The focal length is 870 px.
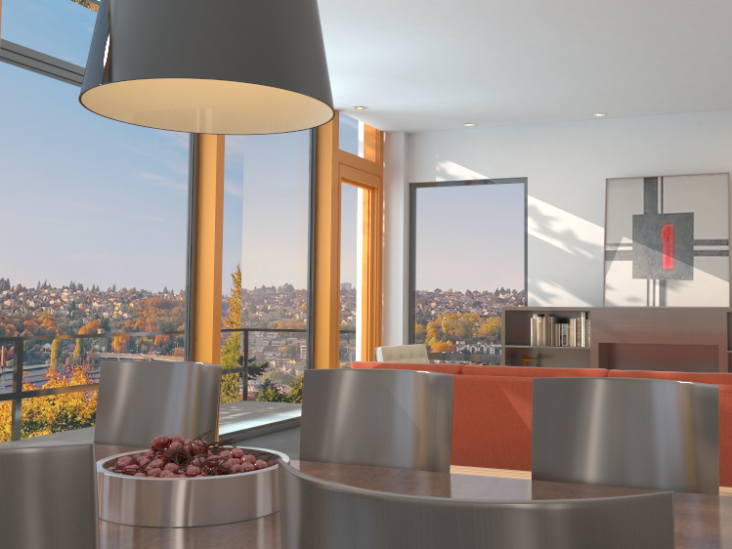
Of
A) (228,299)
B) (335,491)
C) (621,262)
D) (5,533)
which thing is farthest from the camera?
(621,262)

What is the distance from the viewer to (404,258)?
980 centimetres

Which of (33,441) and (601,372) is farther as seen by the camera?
(33,441)

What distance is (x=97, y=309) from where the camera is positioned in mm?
6038

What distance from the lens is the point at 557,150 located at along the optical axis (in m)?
9.19

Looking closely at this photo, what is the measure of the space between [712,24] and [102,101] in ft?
16.7

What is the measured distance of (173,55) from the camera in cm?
173

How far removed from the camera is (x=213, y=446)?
2.19 m

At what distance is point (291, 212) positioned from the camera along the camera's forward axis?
8394mm

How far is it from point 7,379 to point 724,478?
161 inches

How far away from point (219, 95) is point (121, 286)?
424cm

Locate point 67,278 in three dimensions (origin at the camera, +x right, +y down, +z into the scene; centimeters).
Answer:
(-194, 3, 580)

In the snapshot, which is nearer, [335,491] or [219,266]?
[335,491]

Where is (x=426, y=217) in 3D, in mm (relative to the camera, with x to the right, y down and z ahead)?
(696, -655, 9892)

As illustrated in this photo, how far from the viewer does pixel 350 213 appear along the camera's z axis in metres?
9.33

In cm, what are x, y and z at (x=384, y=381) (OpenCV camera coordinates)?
(6, 32, 262)

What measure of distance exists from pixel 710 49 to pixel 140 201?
14.6ft

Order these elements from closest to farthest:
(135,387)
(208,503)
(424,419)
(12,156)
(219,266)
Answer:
(208,503)
(424,419)
(135,387)
(12,156)
(219,266)

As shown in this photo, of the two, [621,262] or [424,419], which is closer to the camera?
[424,419]

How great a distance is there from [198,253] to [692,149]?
502 centimetres

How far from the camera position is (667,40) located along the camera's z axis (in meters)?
6.29

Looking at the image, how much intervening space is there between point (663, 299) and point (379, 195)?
3309 millimetres

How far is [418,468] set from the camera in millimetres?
2500
